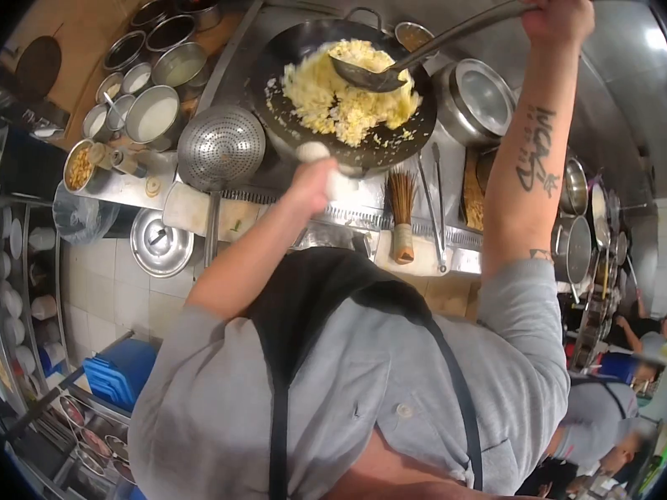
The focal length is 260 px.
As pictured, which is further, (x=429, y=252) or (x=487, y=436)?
(x=429, y=252)

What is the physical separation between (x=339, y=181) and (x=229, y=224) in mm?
319

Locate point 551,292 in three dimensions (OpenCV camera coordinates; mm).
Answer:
(227, 46, 192)

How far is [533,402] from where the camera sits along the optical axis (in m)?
0.14

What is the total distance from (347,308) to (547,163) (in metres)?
0.28

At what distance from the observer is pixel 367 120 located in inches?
22.78

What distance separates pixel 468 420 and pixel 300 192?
0.36 metres

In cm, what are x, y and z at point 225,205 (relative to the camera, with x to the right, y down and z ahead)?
(-27.6, -11.1, 60.6)

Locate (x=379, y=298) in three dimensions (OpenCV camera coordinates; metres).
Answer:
(0.059, 0.062, 0.320)

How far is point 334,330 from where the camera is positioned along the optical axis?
0.792 feet

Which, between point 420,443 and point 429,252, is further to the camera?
point 429,252

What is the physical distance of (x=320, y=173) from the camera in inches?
16.02

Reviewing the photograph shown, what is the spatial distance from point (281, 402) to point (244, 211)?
54.5 cm

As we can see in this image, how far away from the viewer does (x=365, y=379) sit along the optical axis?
18.4cm

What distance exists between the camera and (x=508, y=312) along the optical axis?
0.691 feet

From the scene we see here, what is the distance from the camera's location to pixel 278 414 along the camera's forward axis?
0.15 metres

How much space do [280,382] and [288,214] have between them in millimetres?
259

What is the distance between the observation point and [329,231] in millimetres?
655

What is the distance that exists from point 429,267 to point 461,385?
58.2 centimetres

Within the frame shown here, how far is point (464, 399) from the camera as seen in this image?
161 millimetres

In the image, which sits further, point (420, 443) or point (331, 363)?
point (331, 363)
